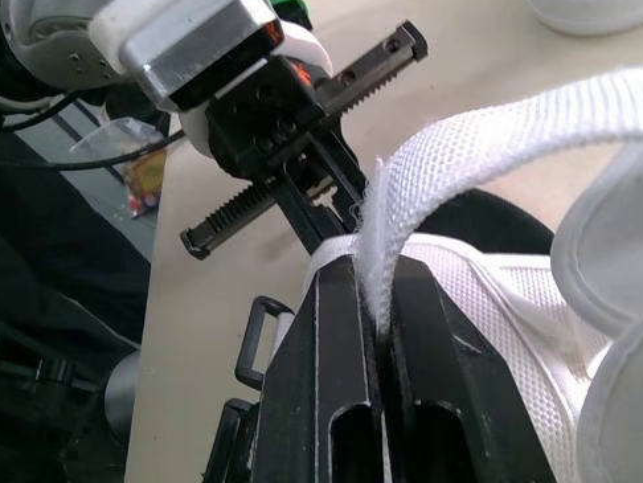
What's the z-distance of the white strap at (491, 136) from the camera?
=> Looks like 6.7 centimeters.
